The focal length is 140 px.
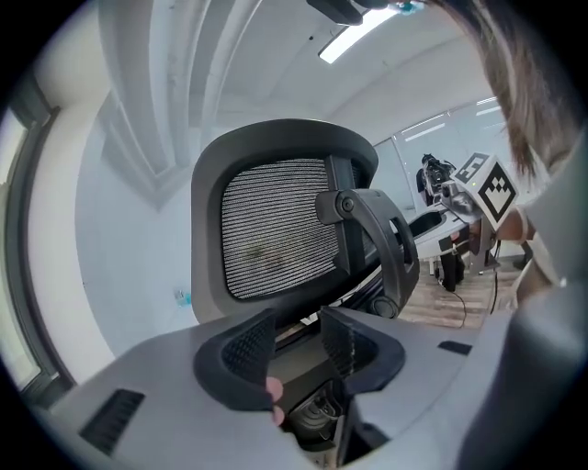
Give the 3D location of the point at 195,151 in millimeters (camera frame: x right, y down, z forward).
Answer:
(-941, -795, 1022)

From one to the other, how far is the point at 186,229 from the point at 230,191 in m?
1.250

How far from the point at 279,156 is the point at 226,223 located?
0.078 metres

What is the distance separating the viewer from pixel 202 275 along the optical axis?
0.113 meters

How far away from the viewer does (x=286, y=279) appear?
13.0cm

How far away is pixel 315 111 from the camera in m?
1.823

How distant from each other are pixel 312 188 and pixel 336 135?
0.215 feet

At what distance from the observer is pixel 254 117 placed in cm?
151.1

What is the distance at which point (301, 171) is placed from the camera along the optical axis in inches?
4.99

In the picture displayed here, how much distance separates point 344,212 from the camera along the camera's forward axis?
12.3cm

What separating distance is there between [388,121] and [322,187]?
9.359 ft

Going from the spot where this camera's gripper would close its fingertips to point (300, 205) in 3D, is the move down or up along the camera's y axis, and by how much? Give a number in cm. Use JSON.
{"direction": "up", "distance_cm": 8.3}

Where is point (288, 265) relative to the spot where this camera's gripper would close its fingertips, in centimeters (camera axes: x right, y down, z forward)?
(-1.4, -2.6, 1.6)

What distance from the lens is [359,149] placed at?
0.137m

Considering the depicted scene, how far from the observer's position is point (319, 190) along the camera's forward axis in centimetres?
13.4

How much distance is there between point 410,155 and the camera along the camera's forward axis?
1753 millimetres

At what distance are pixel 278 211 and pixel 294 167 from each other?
0.045 m

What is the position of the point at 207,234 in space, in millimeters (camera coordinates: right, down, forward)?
(-80, -1, 114)

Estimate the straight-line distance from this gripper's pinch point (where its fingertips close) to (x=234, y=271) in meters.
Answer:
0.067

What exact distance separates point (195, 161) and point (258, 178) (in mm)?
1507

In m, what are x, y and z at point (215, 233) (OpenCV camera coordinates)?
(-0.071, -0.002, 0.114)

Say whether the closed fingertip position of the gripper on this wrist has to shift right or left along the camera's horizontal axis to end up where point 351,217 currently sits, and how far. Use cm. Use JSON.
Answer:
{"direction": "right", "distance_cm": 4.3}
